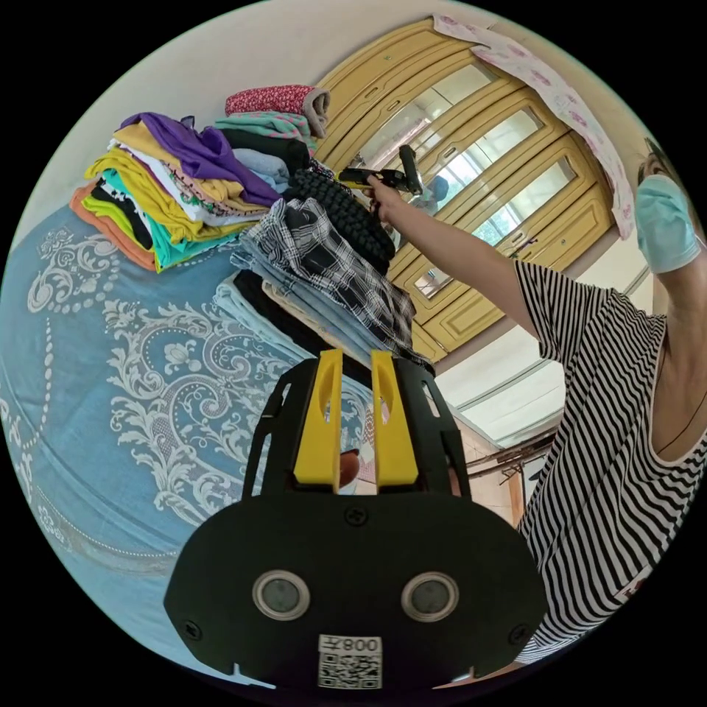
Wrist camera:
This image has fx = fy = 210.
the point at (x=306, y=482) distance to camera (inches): 2.4
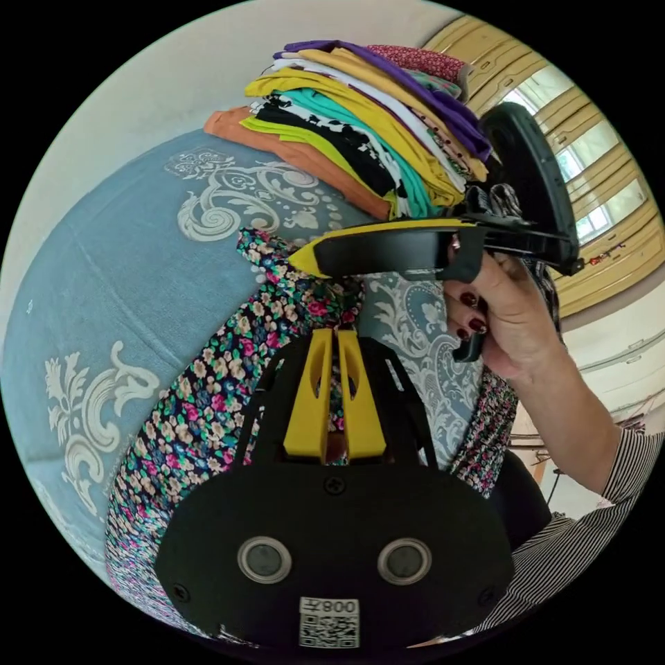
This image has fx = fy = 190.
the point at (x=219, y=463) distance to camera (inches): 5.6
